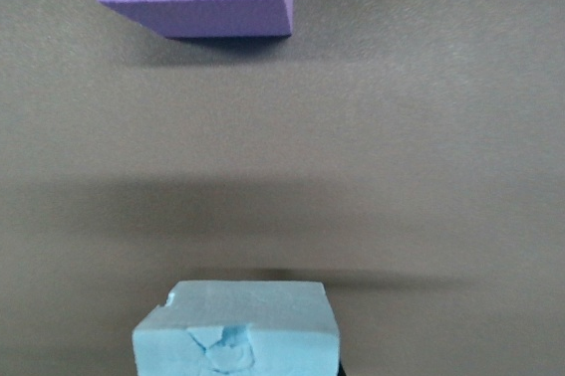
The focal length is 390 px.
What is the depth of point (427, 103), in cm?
18.0
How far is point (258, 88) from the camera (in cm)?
18.5
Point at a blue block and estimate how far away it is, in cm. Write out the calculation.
Location: (238, 356)
Opposite edges: (139, 375), (336, 375)
Size in pixels = 336 − 139 = 197 px
Physical size ≈ 5.8 cm
Distance from the camera = focal length × physical size / size in pixels = 390 × 5.8 / 197 = 11.5 cm
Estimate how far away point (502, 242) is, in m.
0.193
